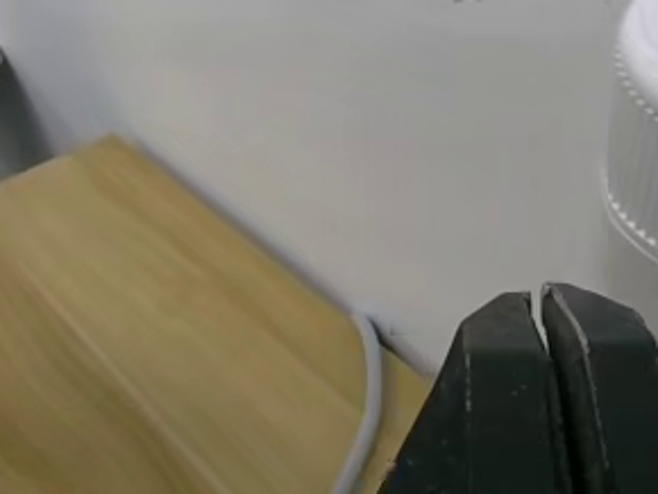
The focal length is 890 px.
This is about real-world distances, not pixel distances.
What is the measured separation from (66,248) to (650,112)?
1.595 feet

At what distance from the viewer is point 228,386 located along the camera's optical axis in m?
0.439

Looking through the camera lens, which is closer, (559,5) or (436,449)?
(436,449)

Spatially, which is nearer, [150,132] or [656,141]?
[656,141]

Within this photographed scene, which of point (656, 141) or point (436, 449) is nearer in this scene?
point (436, 449)

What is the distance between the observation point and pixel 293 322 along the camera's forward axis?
465 mm

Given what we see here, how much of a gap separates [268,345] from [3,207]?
23.1cm

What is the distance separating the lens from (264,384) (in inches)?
17.17

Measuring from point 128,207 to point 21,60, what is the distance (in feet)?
0.930

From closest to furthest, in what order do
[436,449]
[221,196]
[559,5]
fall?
[436,449], [559,5], [221,196]

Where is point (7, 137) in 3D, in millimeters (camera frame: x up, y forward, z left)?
(106, 905, 306)

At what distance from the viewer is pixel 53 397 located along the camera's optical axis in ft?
1.486

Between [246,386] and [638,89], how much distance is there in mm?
357

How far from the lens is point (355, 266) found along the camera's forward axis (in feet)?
1.450

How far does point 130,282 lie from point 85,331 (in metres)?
0.040

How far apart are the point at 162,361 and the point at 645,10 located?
38.5 cm

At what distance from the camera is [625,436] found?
0.218 feet

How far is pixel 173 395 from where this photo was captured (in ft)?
1.445

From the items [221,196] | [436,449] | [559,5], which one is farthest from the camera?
[221,196]

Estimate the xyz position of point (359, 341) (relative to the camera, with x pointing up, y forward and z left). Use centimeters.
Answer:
(-4.7, 44.6, -1.6)

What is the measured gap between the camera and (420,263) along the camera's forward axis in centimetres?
38.8

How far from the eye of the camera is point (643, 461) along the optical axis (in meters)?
0.064

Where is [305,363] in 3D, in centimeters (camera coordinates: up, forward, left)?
(-5.7, 44.1, 1.0)
